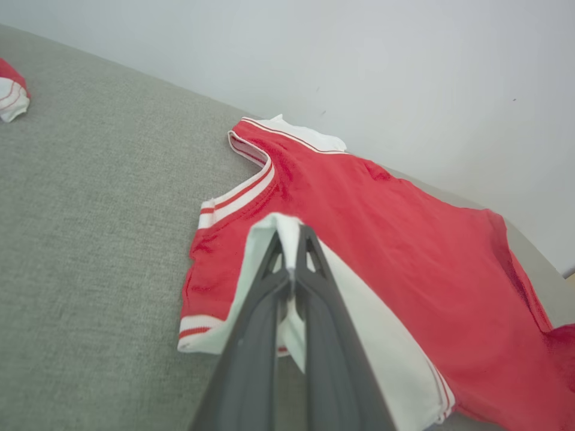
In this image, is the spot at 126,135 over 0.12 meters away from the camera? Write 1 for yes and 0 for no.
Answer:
1
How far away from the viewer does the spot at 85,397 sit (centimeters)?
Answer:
12.1 centimeters
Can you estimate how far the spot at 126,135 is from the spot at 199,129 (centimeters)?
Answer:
7.8 centimeters
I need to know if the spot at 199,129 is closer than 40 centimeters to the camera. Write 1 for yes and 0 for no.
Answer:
1
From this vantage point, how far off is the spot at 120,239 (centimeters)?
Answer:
17.6 centimeters
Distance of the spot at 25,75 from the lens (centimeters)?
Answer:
25.5 centimeters
